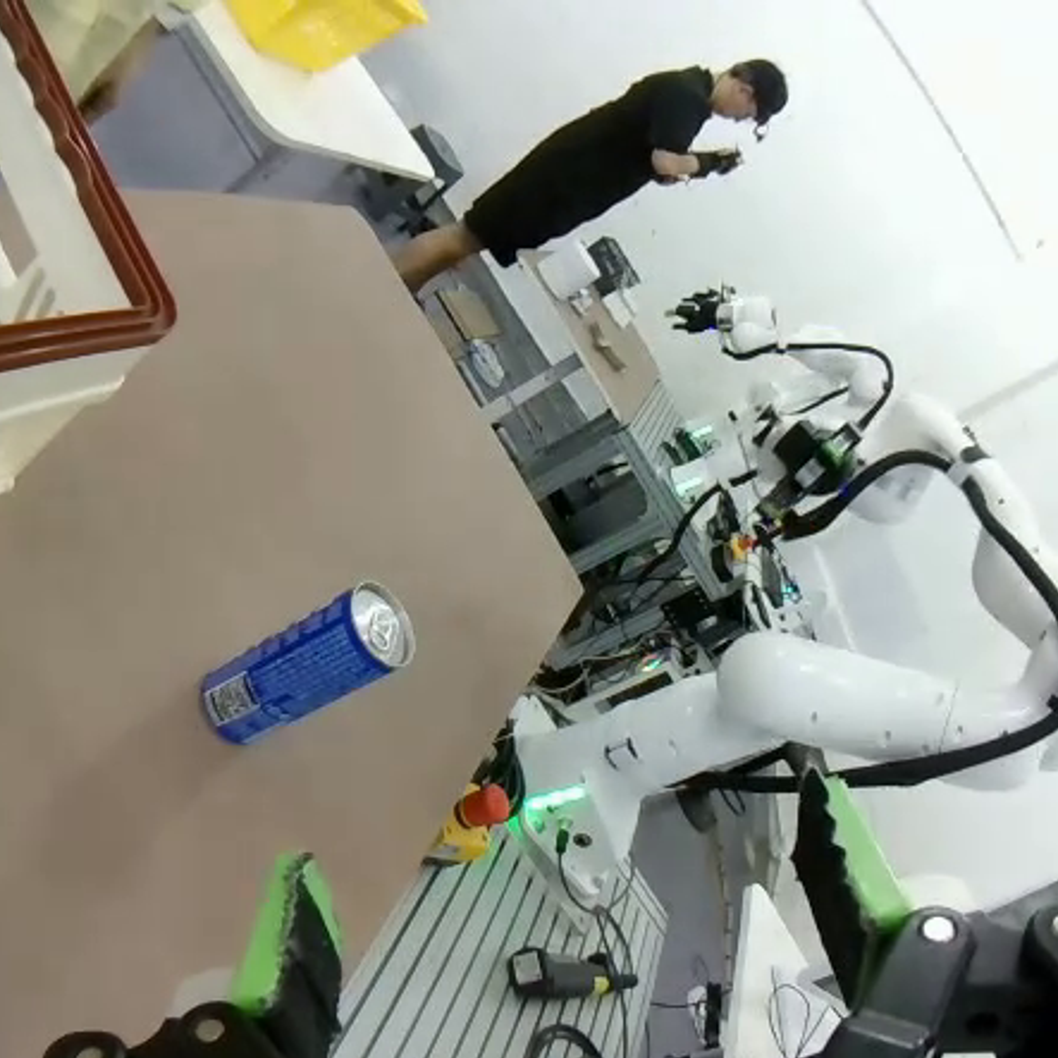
> Measure the width of the blue can at [311, 665] from the image.
0.05m
> What's the depth to the blue can at [311, 665]?
0.47m
